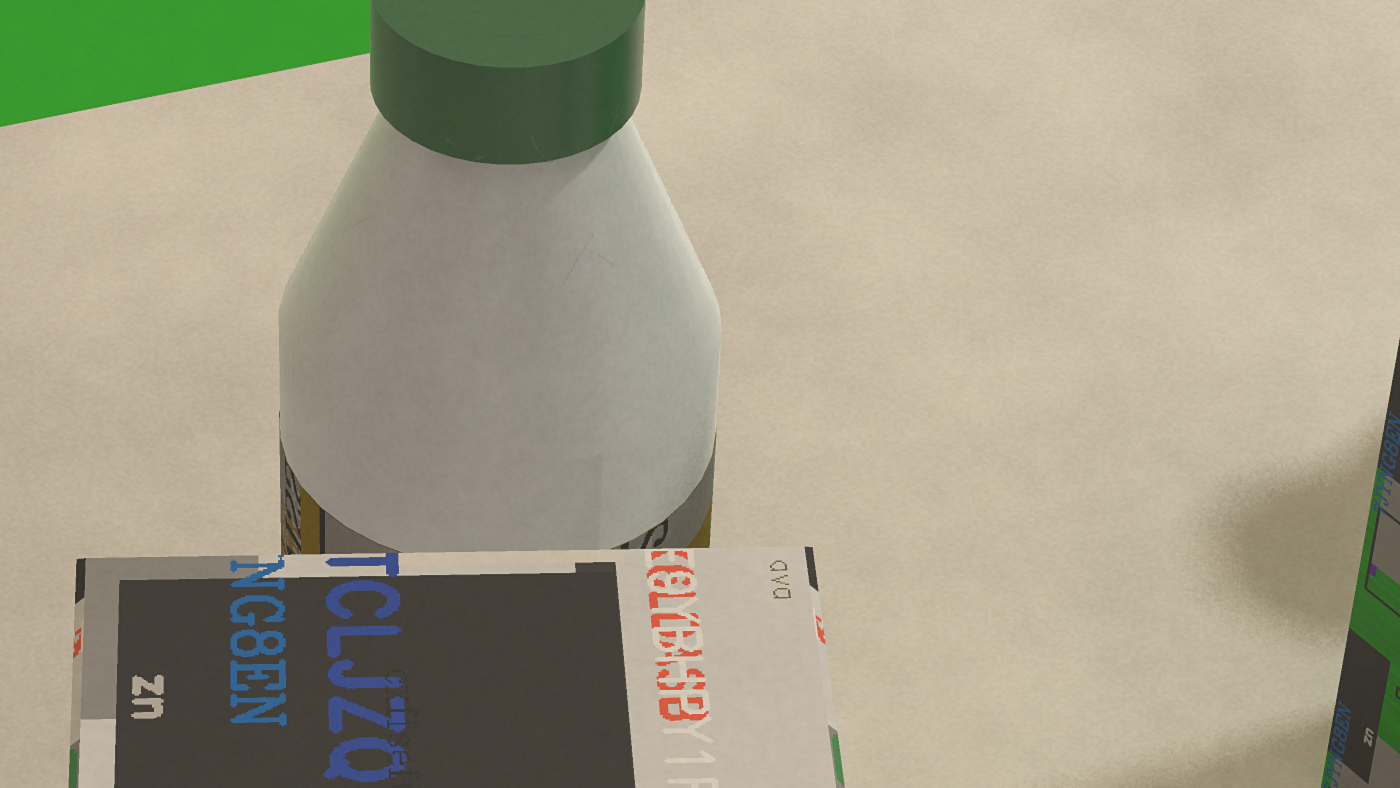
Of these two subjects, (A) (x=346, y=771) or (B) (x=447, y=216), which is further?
(B) (x=447, y=216)

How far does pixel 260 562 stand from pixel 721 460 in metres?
0.319

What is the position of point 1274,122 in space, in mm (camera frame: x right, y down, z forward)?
(91, -43, 782)

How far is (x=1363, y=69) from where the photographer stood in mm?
794

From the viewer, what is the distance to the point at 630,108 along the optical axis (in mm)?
540

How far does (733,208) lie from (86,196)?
0.099 m

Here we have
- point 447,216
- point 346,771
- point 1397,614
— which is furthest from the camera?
point 1397,614

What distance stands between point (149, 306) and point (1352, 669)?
195mm

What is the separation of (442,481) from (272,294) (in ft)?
0.634

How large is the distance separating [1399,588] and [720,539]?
110 millimetres

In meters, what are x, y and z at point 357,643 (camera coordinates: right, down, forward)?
(-0.027, 0.020, 0.390)

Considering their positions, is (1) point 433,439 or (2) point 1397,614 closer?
(1) point 433,439

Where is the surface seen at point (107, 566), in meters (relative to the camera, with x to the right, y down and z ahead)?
(-0.048, 0.014, 0.396)

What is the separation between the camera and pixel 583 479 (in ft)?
1.809

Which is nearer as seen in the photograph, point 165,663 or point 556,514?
point 165,663

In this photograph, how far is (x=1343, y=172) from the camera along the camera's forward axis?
772 millimetres

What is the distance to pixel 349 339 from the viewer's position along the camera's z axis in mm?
550

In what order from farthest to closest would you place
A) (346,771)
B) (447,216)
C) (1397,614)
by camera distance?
(1397,614) → (447,216) → (346,771)

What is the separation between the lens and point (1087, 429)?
28.44 inches

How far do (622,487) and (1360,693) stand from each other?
5.38 inches

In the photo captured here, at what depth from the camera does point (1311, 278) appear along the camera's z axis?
75.2cm

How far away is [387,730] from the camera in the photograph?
1.257ft

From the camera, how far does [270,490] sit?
704 millimetres
